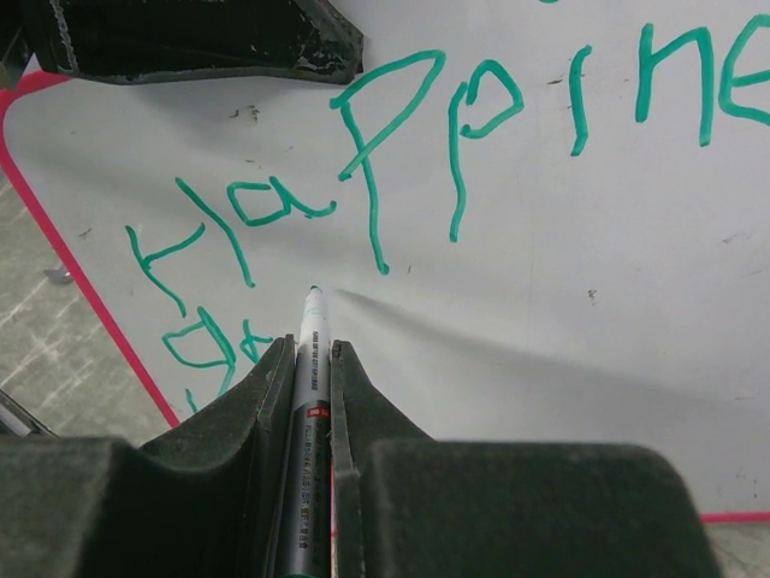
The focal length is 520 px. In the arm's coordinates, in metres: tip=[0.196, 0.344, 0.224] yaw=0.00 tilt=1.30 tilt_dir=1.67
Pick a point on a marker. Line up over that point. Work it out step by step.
Marker: at (301, 556)
Spot straight below the gripper: (314, 352)
Error right in the picture ≈ 0.019 m, ignoring height (the point only appears left of the landing spot because of the viewpoint)
Error up in the picture ≈ -0.048 m
Picture right, in the arm's axes = (cos(yaw), sin(yaw)) = (cos(0.00), sin(0.00)) = (1.000, 0.000)
Picture up, in the arm's axes = (-sin(yaw), cos(yaw)) = (0.000, 1.000)
Move = error right × picture right + error up × picture up = 0.019 × (1.000, 0.000) + (-0.048) × (0.000, 1.000) = (0.019, -0.048) m
Target = tip + move = (0.196, 0.344) + (0.019, -0.048) = (0.215, 0.296) m
Length of the move = √(0.019² + (-0.048)²) = 0.052 m
Lined up already (within 0.02 m)? 0.052 ≥ 0.02, so no
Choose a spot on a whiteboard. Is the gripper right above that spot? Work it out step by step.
Whiteboard: at (578, 283)
Spot straight below the gripper: (314, 352)
Error right in the picture ≈ 0.079 m
Error up in the picture ≈ 0.036 m
Picture right, in the arm's axes = (cos(yaw), sin(yaw)) = (cos(0.00), sin(0.00)) = (1.000, 0.000)
Picture up, in the arm's axes = (-sin(yaw), cos(yaw)) = (0.000, 1.000)
Move = error right × picture right + error up × picture up = 0.079 × (1.000, 0.000) + 0.036 × (0.000, 1.000) = (0.079, 0.036) m
Target = tip + move = (0.196, 0.344) + (0.079, 0.036) = (0.275, 0.380) m
Length of the move = √(0.079² + 0.036²) = 0.087 m
Lined up (within 0.02 m)? 0.087 ≥ 0.02, so no
